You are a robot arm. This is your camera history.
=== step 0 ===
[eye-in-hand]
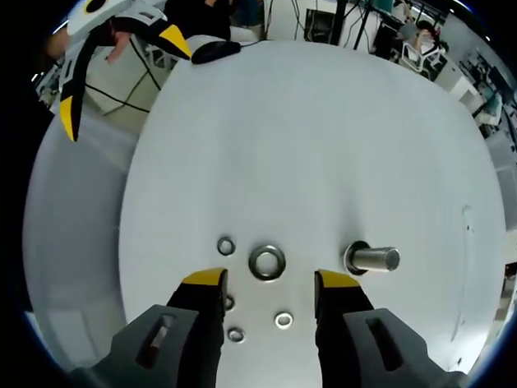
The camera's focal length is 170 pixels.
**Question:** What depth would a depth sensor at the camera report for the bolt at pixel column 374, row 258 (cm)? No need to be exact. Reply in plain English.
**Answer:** It's roughly 10 centimeters from the lens.

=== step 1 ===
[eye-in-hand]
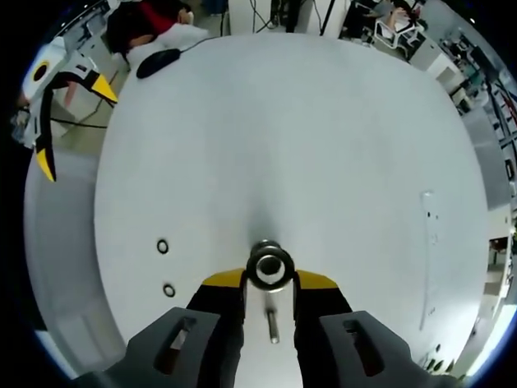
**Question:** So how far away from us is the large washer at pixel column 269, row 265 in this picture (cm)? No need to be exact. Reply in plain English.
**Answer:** Its depth is about 12 centimeters.

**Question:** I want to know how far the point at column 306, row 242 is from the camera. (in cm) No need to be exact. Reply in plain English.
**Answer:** The point at column 306, row 242 sits about 19 centimeters away.

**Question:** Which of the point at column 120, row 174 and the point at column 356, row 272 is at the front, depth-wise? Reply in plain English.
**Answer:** The point at column 356, row 272, by the look of it.

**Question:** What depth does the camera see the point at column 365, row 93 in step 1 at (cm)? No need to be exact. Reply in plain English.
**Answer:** Estimated at 25 centimeters.

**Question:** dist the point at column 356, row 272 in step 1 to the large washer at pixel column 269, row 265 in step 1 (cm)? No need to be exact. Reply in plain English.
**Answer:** About 14 centimeters apart.

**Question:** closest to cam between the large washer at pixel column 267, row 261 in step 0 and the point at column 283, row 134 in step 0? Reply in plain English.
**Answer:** The large washer at pixel column 267, row 261 in step 0, I think.

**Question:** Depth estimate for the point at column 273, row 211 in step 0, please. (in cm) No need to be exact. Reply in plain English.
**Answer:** Estimated at 17 centimeters.

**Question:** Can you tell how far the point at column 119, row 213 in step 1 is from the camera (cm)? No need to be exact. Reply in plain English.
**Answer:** The camera is 20 centimeters from the point at column 119, row 213 in step 1.

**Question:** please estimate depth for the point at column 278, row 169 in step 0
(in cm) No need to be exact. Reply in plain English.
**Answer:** The point at column 278, row 169 in step 0 sits about 19 centimeters away.

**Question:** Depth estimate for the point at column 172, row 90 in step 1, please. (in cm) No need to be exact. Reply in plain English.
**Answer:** Depth: 25 centimeters.

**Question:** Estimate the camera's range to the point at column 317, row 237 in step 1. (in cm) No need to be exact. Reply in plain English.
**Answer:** That's 20 centimeters.

